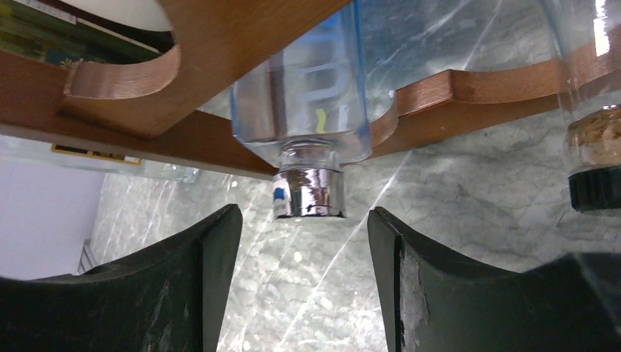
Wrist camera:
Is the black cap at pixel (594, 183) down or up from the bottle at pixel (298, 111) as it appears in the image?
down
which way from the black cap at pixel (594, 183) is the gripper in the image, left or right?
left
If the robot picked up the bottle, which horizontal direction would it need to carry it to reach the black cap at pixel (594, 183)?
right
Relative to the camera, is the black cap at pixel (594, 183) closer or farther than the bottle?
closer
